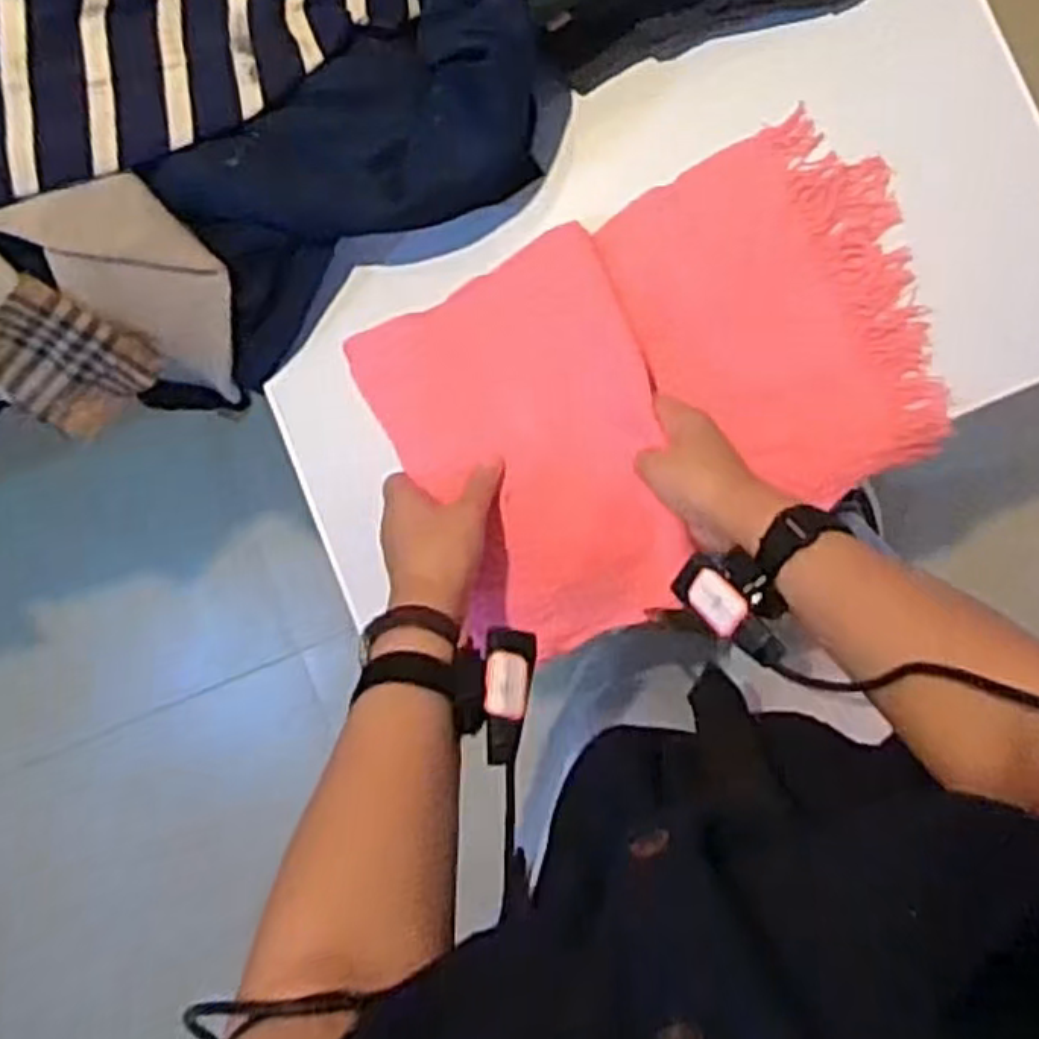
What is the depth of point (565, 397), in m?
0.677
